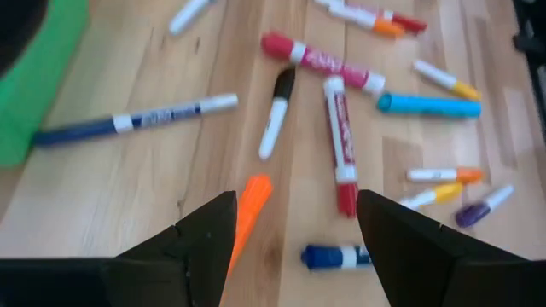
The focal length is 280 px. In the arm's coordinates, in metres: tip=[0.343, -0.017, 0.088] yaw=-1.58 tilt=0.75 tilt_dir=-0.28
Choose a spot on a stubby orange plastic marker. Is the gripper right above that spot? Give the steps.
Stubby orange plastic marker: at (258, 190)
Going straight down, the gripper lands at: (256, 230)
Gap right in the image ≈ -0.001 m
Gap up in the image ≈ 0.026 m
Image right, in the arm's axes = (cos(yaw), sin(yaw)) = (cos(-1.58), sin(-1.58)) = (-0.009, -1.000)
Image up, in the arm's axes = (-sin(yaw), cos(yaw)) = (1.000, -0.009)
Move = gap right × image right + gap up × image up = -0.001 × (-0.009, -1.000) + 0.026 × (1.000, -0.009) = (0.026, 0.001) m
Target = tip + move = (0.343, -0.017) + (0.026, 0.001) = (0.369, -0.016) m
Length of the move = √(0.026² + 0.001²) = 0.026 m
Lined up (within 0.02 m)? 0.026 ≥ 0.02, so no
